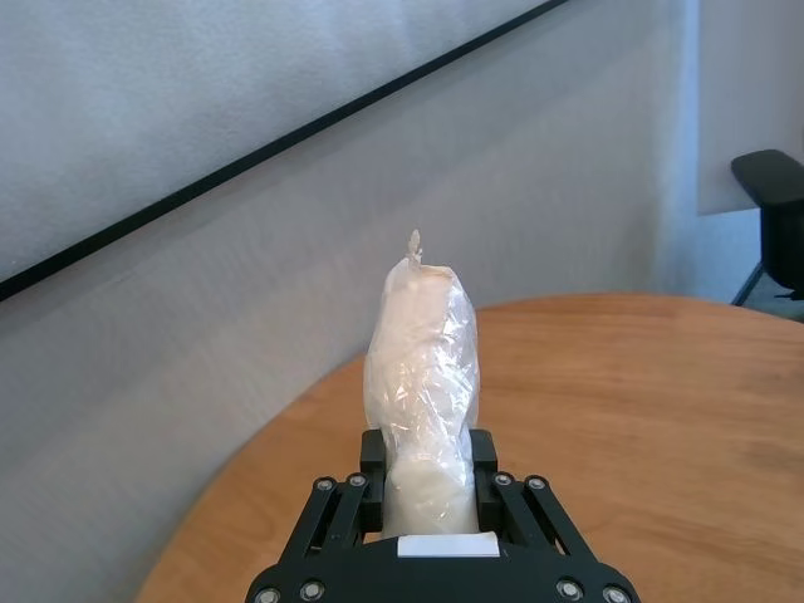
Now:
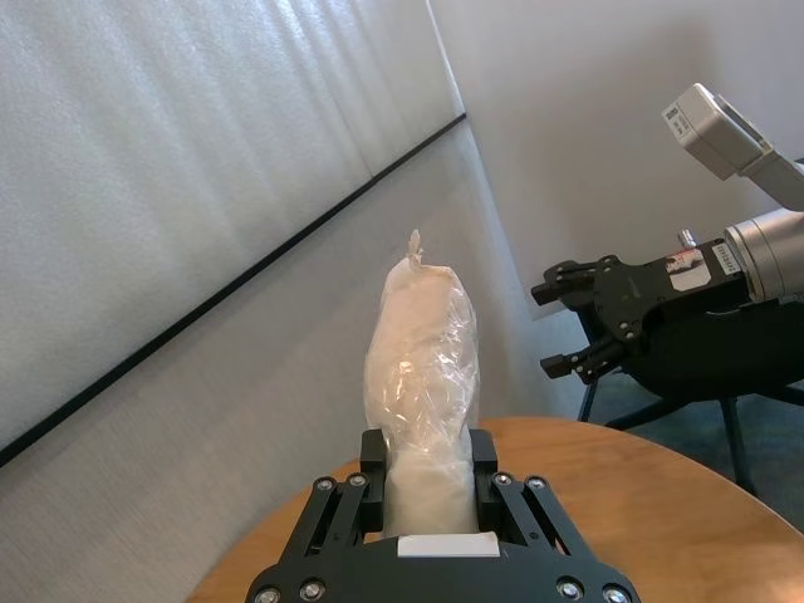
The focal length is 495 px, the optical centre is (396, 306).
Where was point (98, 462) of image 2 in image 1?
[236, 246]
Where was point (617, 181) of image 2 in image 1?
out of view
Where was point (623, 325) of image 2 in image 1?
out of view
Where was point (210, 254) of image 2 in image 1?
[373, 42]
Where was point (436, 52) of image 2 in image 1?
out of view
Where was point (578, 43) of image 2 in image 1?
out of view
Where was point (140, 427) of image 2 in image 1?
[278, 221]
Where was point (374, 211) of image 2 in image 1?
[558, 37]
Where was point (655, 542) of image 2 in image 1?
out of view
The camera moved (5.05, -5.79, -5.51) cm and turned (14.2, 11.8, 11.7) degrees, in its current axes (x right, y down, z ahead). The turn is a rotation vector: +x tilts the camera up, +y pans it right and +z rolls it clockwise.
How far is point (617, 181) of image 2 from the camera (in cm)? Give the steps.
In image 1: out of view, so can't triangulate
Depth by eye: about 108.9 cm
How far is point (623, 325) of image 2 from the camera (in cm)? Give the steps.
In image 1: out of view, so can't triangulate
Depth by eye: about 35.3 cm
